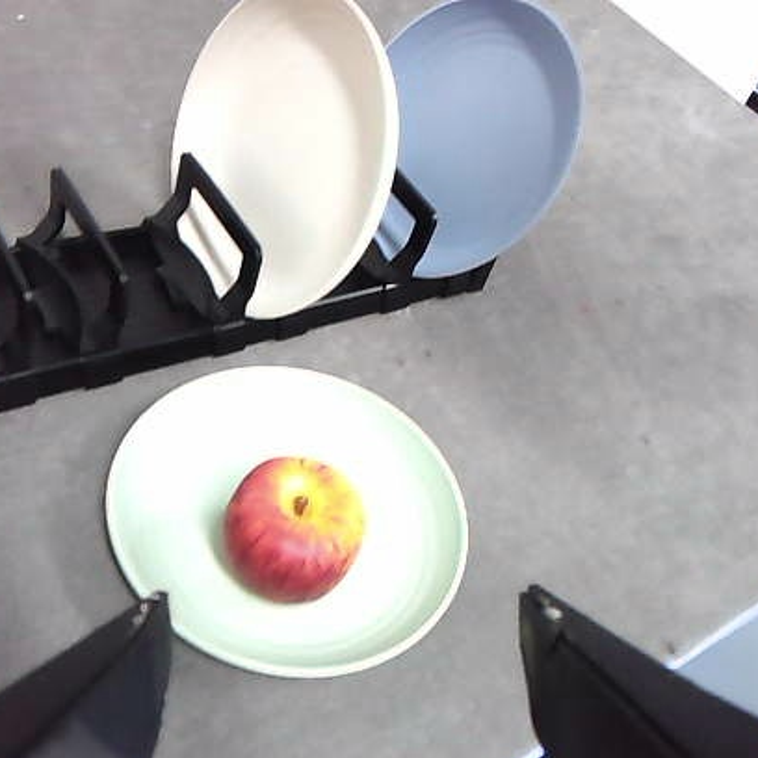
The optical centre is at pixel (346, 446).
Q1. Suppose the camera sits at the origin with axes x forward, y left, z up. Where, in centimetres, is the apple?
A1. [40.8, 2.6, -3.3]

